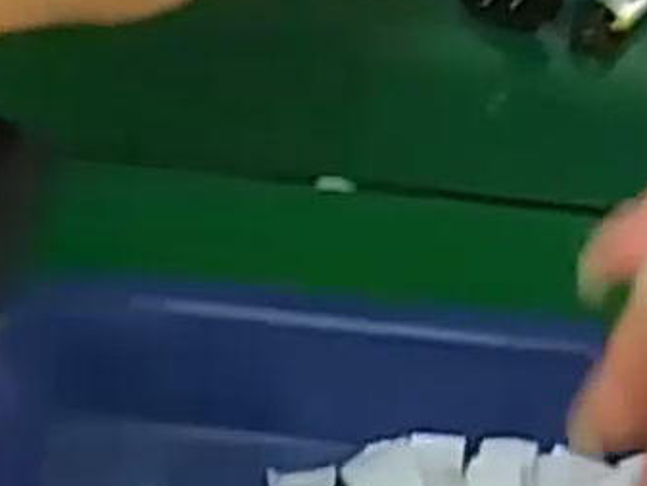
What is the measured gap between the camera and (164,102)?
1.699 feet

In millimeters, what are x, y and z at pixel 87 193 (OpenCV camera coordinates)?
(-84, -18, 499)

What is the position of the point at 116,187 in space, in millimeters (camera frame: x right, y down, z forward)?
(-75, -20, 503)

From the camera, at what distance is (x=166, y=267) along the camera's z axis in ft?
1.656

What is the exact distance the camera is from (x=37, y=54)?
0.498 m

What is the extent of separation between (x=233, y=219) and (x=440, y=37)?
0.106 m

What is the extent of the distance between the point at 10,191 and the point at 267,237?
0.205 m

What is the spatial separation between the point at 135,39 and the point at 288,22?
0.189 feet

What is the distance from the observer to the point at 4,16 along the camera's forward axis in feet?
0.851

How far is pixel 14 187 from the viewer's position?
0.316 metres

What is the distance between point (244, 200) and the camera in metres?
0.518

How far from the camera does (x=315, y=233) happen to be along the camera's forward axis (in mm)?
518

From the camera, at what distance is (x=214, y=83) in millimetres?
521

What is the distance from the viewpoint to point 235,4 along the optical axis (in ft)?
1.698

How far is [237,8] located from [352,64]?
48mm

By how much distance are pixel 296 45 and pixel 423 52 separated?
4.9 cm

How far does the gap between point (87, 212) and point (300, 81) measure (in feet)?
0.315

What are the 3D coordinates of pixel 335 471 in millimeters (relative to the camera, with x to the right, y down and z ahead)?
(3, 61, 360)
